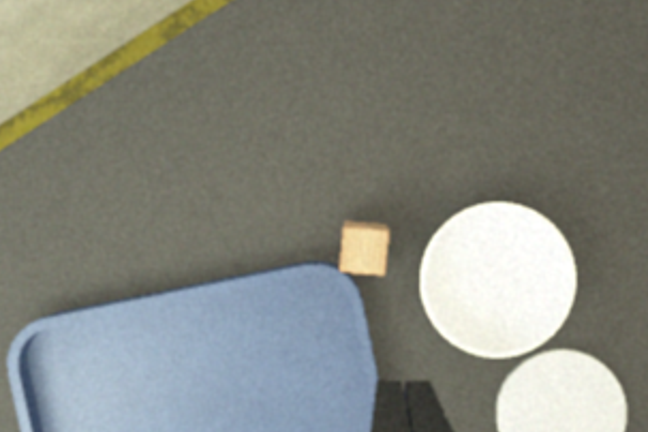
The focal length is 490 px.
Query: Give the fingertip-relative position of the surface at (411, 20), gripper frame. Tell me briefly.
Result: 2.7 cm to the right, 16.4 cm up and 25.9 cm forward.
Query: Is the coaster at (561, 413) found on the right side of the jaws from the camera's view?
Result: Yes.
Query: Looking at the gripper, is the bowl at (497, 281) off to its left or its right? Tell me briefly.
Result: Right, judging by the image.
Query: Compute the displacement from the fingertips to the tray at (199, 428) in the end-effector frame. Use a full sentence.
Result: It needs 13.3 cm to the left, 14.4 cm down and 24.8 cm forward.
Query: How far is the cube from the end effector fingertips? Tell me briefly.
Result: I estimate 22.4 cm.
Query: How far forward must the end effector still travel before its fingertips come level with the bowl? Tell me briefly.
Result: 25.3 cm or so.
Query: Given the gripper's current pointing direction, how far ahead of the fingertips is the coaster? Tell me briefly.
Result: 25.2 cm ahead.
